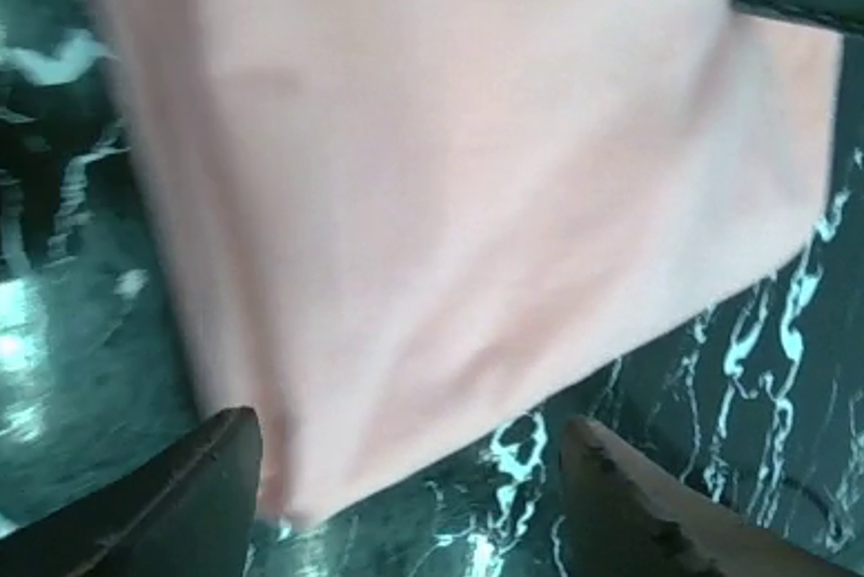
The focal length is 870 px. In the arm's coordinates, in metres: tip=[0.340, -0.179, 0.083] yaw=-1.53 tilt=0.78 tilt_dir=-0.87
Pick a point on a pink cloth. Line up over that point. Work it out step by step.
Pink cloth: pixel (468, 134)
Where the gripper would land: (247, 323)
Error right in the picture ≈ 0.060 m
Error up in the picture ≈ 0.036 m
Picture right, in the arm's axes = (cos(yaw), sin(yaw)) = (cos(-1.53), sin(-1.53)) = (0.041, -0.999)
Picture up, in the arm's axes = (-sin(yaw), cos(yaw)) = (0.999, 0.041)
Move = error right × picture right + error up × picture up = 0.060 × (0.041, -0.999) + 0.036 × (0.999, 0.041) = (0.038, -0.058) m
Goal = tip + move = (0.340, -0.179) + (0.038, -0.058) = (0.378, -0.237) m
Distance to move = √(0.038² + (-0.058)²) = 0.069 m
Lined up already (within 0.02 m)? 0.069 ≥ 0.02, so no
